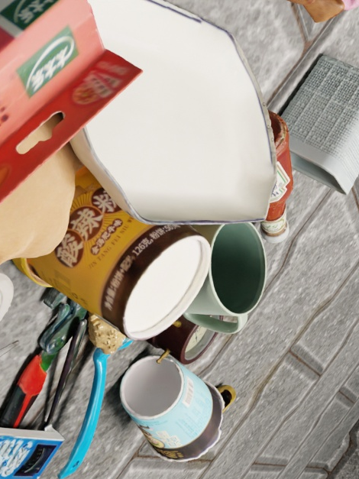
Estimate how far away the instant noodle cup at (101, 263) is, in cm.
53.5
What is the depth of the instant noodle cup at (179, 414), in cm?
83.0
